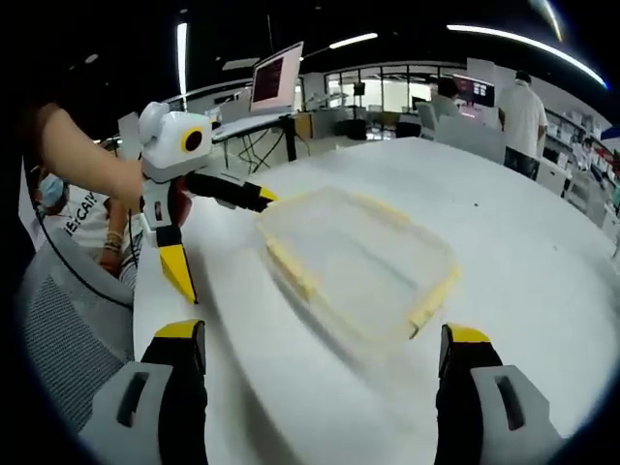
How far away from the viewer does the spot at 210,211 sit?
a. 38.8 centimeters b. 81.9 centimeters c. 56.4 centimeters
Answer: a.
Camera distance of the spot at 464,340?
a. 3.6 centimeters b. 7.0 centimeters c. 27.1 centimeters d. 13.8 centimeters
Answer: b.
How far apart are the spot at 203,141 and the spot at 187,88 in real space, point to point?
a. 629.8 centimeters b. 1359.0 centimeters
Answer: a.
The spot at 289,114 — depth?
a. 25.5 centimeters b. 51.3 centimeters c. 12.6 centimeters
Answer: b.
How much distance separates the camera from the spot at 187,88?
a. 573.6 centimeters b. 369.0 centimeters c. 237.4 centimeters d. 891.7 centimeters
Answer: b.
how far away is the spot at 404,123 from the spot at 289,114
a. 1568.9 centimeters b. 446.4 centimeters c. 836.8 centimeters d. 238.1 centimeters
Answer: b.
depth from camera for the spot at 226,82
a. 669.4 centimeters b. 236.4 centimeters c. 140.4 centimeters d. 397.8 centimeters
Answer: d.
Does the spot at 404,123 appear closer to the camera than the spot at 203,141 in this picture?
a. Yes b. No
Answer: b.
